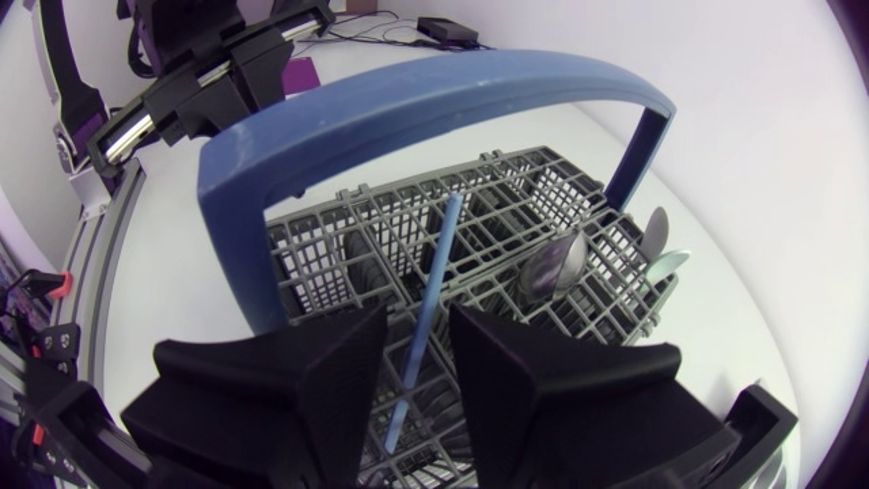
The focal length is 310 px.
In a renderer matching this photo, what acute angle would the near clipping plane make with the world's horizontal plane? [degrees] Roughly 40°
